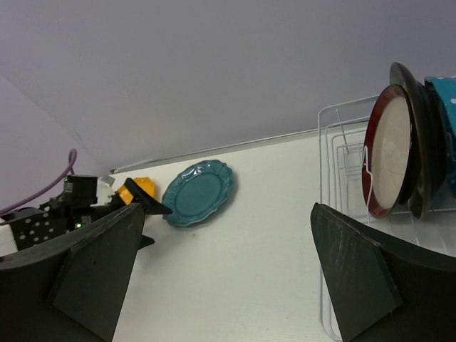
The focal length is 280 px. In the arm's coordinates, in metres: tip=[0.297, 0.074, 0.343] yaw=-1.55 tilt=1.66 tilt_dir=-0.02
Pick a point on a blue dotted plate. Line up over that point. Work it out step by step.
Blue dotted plate: at (449, 95)
Going straight down, the gripper lands: below the picture
Offset right in the picture ≈ 0.211 m
Offset up in the picture ≈ 0.198 m
Picture right, in the arm's axes = (cos(yaw), sin(yaw)) = (cos(-1.55), sin(-1.55)) = (0.021, -1.000)
Picture up, in the arm's axes = (-sin(yaw), cos(yaw)) = (1.000, 0.021)
Move = offset right * picture right + offset up * picture up = 0.211 * (0.021, -1.000) + 0.198 * (1.000, 0.021) = (0.202, -0.207) m
Target = tip + move = (0.297, 0.074) + (0.202, -0.207) = (0.499, -0.133) m
Distance to move = sqrt(0.202^2 + (-0.207)^2) = 0.289 m
Already lined up (within 0.02 m)? 0.289 >= 0.02, so no
